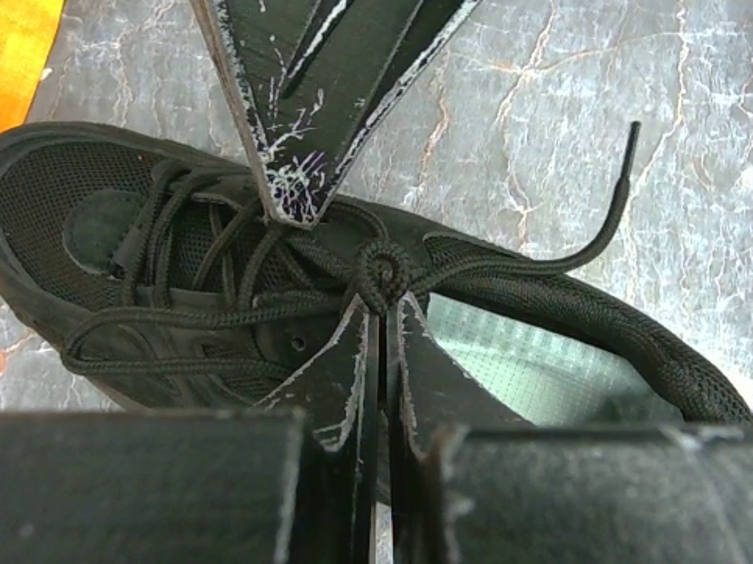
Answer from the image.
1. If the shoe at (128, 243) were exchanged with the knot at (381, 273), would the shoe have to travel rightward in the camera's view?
Yes
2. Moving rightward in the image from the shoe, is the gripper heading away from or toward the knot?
Toward
